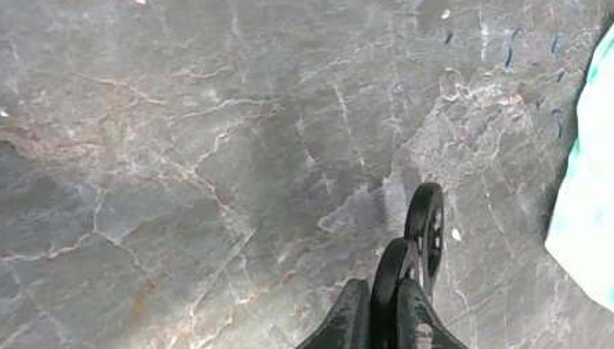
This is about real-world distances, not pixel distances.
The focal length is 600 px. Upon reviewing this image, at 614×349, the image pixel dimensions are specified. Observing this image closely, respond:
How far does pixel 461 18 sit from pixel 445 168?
49 mm

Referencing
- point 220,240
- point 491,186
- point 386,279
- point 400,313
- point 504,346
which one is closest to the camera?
point 400,313

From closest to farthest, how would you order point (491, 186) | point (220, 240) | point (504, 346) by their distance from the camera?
point (220, 240)
point (491, 186)
point (504, 346)

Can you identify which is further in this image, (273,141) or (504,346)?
(504,346)

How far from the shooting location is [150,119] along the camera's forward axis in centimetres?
14.2

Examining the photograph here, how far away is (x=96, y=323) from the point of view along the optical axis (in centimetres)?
14.2

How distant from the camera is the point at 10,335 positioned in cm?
13.3

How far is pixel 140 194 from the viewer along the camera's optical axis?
14.3cm

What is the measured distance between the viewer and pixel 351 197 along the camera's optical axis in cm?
17.8

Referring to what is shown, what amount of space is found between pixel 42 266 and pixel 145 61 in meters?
0.049

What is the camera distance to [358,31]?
0.556ft

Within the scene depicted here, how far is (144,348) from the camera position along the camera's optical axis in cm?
15.0

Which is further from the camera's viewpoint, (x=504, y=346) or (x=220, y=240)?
(x=504, y=346)

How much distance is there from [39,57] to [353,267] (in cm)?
10.1

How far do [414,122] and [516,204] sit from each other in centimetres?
6.7

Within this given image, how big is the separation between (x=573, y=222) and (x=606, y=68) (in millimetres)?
66

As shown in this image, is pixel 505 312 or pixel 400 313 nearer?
pixel 400 313

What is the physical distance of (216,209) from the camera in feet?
0.507

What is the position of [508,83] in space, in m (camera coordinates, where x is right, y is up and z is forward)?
(0.072, 0.033, 0.209)

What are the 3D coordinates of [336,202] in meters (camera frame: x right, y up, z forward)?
(0.009, -0.008, 0.175)

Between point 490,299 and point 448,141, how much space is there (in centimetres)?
7.1

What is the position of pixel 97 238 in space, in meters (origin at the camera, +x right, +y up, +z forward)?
(-0.046, -0.015, 0.140)

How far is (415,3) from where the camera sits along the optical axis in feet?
0.589
